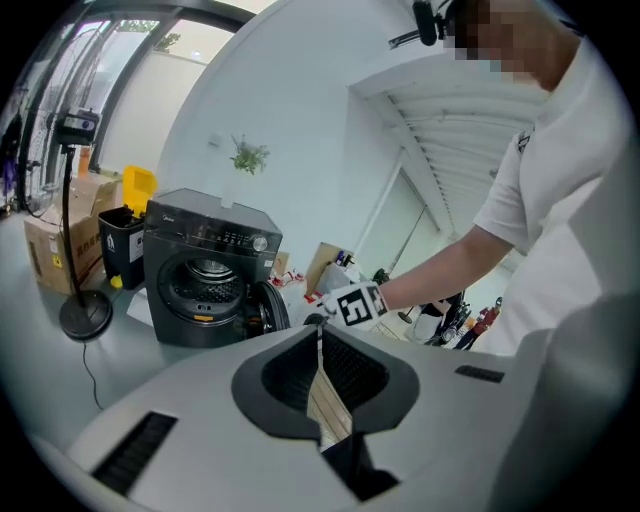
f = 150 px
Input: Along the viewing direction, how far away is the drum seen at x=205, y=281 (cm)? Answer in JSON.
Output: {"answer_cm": 82.0}
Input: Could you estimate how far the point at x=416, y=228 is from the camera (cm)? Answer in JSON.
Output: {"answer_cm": 286.5}
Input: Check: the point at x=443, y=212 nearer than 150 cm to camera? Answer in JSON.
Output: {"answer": false}
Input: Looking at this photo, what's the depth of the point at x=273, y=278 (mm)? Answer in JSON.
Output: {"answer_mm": 961}
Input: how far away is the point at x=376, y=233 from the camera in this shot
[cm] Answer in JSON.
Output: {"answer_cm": 219.8}
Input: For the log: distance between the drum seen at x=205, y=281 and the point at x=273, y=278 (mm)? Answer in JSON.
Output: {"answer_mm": 444}
